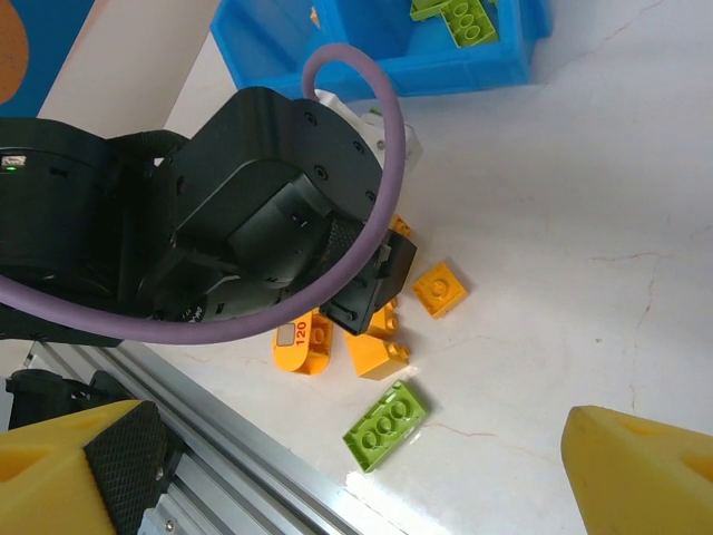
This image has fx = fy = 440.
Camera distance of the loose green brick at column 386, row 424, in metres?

Somewhere near 0.320 m.

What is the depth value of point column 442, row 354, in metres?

I'd estimate 0.320 m.

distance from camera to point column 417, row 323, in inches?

The depth is 13.3 in.

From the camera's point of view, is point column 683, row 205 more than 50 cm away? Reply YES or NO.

NO

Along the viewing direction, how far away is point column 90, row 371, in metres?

Roughly 0.570 m from the viewpoint.

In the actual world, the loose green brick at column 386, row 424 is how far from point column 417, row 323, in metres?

About 0.078 m apart.

